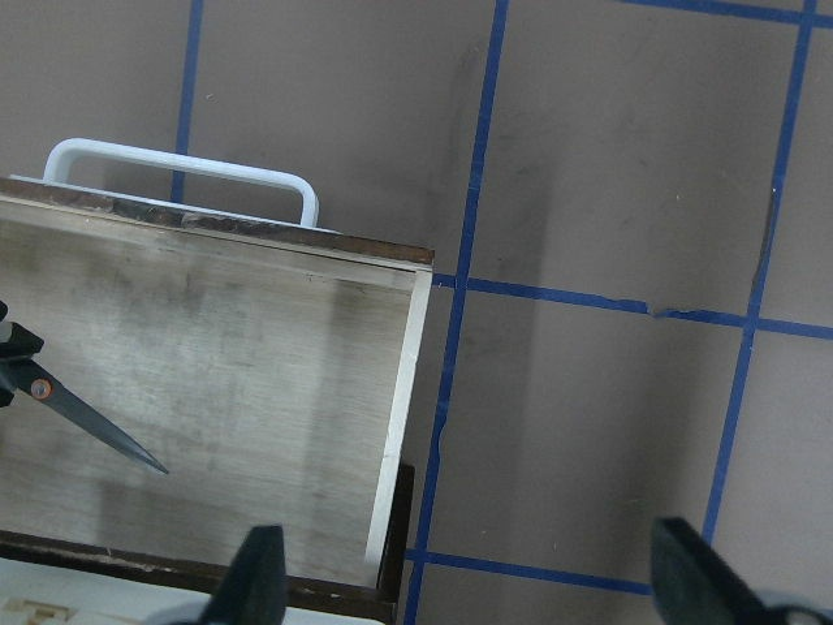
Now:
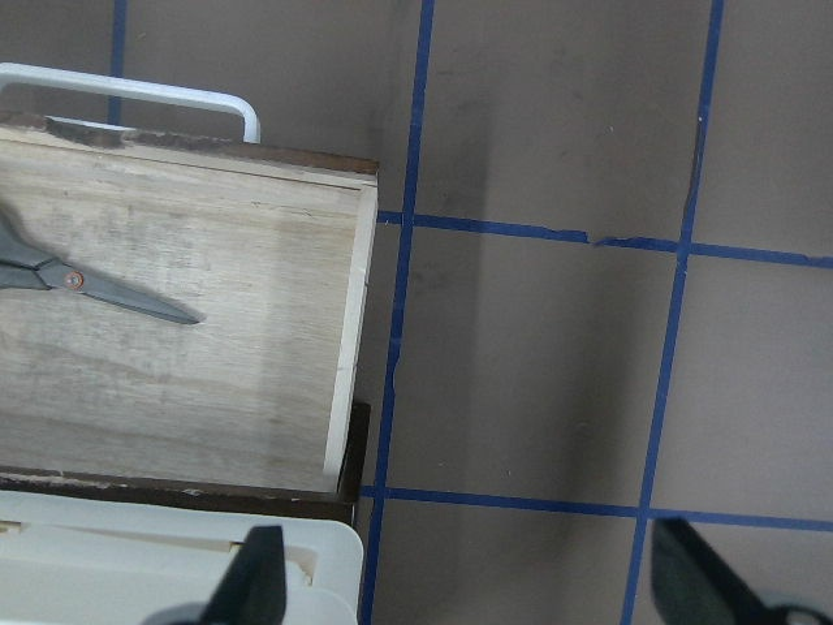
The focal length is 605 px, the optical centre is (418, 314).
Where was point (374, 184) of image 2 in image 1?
[429, 269]
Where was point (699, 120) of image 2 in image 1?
[773, 191]
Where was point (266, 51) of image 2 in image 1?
[327, 112]
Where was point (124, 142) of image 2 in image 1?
[185, 224]
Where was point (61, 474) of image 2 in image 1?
[109, 553]
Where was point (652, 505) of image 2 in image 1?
hidden
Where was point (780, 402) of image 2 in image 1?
out of view
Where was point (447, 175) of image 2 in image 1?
[503, 239]
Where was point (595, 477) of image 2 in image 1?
[645, 556]
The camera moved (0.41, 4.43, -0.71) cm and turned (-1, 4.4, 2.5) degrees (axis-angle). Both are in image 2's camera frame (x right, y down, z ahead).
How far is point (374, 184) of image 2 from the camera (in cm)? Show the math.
Same point in image 1: (429, 269)
Lens distortion: small
Without the rotation = (429, 269) rotated by (1, -4.4, -2.5) degrees = (380, 259)
Shift in y = 259 - 184 = 75 px
Pixels from centre = 259 - 314 = -55 px
Depth = (focal length × move down - pixels from centre × move ahead) / shift = (605 × 4.43 - (-55) × (-0.71)) / 75 = (2680.15 - 39.05) / 75 = 2641.1 / 75 = 35.2 cm
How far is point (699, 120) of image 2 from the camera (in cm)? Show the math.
Same point in image 1: (773, 191)
Lens distortion: small
Without the rotation = (773, 191) rotated by (1, -4.4, -2.5) degrees = (709, 171)
Shift in y = 171 - 120 = 51 px
Pixels from centre = 171 - 314 = -143 px
Depth = (focal length × move down - pixels from centre × move ahead) / shift = (605 × 4.43 - (-143) × (-0.71)) / 51 = (2680.15 - 101.53) / 51 = 2578.62 / 51 = 50.6 cm
